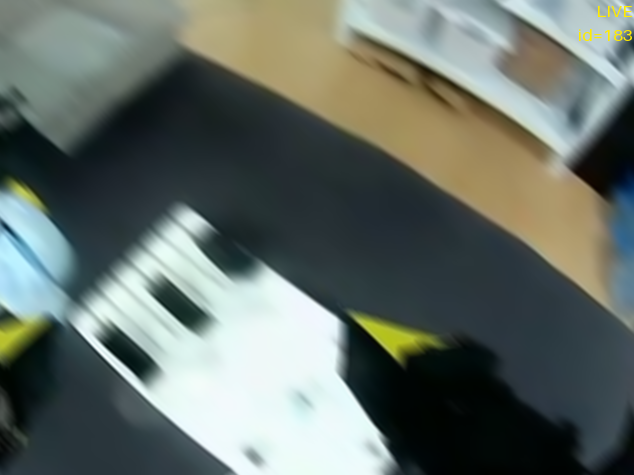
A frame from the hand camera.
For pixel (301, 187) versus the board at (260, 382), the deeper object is pixel (301, 187).
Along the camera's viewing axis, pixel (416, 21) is 135.0 centimeters out.
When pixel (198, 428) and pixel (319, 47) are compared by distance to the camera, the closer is pixel (198, 428).
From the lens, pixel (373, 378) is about 9.6 centimeters away.
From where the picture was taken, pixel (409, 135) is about 146.0 centimeters away.
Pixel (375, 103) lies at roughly 150.3 centimeters from the camera.
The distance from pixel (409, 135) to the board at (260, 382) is 131.7 centimeters.
